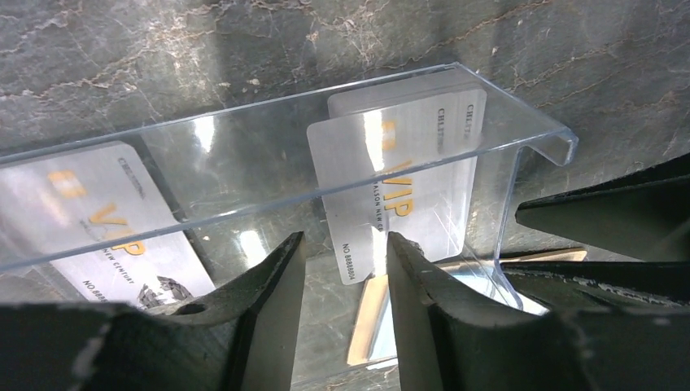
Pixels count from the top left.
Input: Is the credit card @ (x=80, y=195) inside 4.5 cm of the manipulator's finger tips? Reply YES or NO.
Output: NO
